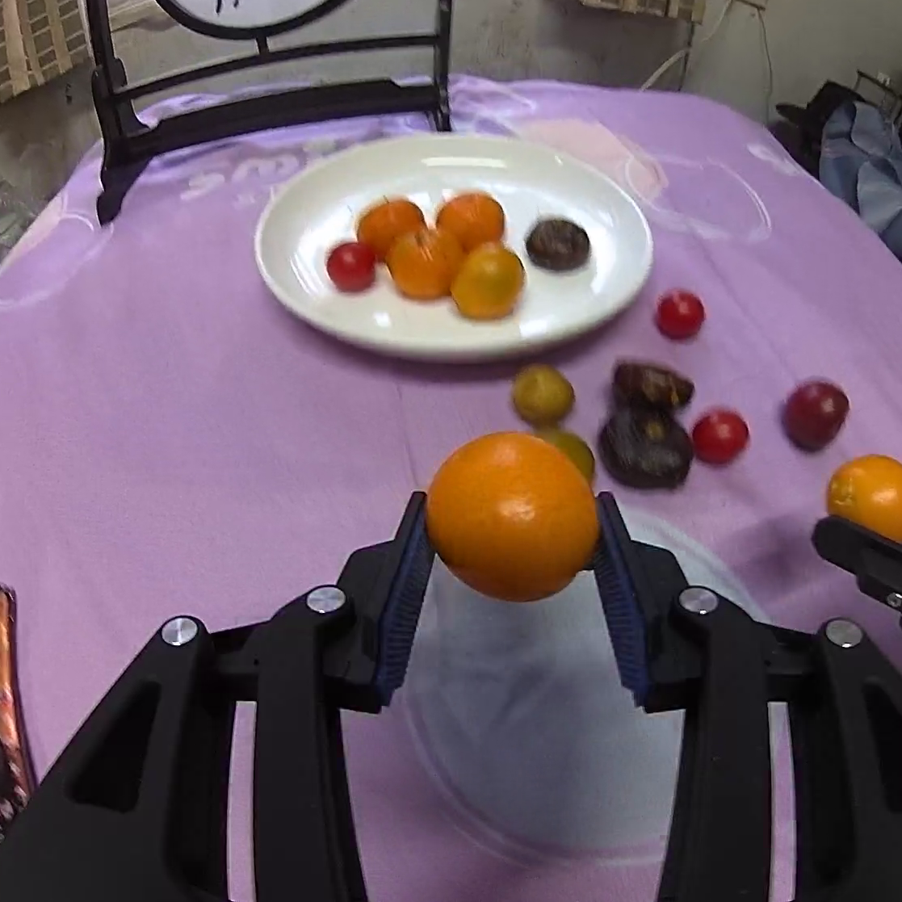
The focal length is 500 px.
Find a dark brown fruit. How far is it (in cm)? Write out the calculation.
Location: (645, 449)
Opposite edges: (646, 409), (646, 488)
Apparent size = 488 - 409 = 79 px
Real size ≈ 3.7 cm
Depth = focal length · real size / apparent size = 500 · 3.7 / 79 = 23.4 cm
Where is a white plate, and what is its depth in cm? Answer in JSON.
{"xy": [538, 182], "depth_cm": 37.2}
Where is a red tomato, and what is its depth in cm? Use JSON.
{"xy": [349, 266], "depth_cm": 26.7}
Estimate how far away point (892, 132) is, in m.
0.871
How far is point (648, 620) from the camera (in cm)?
7.3
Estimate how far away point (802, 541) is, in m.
0.211
